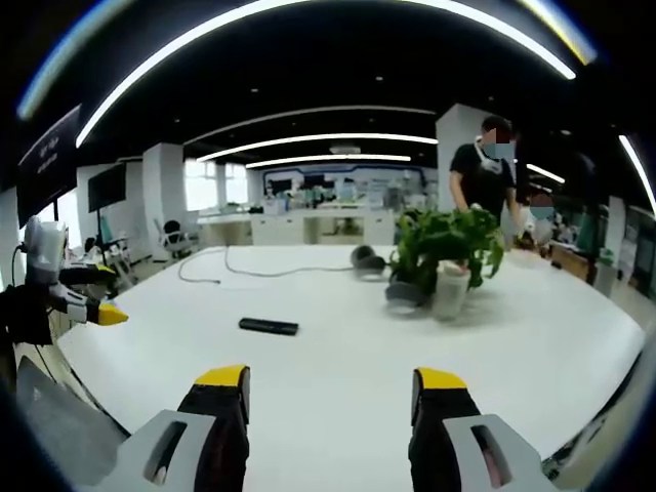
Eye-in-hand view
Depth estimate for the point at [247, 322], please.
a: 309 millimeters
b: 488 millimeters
b
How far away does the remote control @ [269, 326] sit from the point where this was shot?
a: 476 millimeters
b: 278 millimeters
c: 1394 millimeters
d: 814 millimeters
a
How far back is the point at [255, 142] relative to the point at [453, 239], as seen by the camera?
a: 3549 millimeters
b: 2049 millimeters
a
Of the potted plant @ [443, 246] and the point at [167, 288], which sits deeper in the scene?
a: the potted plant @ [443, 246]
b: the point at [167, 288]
b
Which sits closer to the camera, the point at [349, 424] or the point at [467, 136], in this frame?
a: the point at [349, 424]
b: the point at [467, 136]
a
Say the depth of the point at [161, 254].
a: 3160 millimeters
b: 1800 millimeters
a
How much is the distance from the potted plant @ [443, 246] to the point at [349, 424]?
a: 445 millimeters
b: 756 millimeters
a
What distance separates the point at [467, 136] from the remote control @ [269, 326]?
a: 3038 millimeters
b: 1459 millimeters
a
